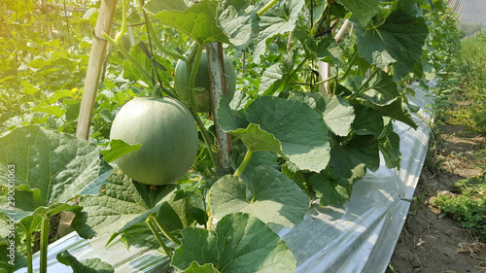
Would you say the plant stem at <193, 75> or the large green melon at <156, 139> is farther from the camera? The plant stem, it's more distant.
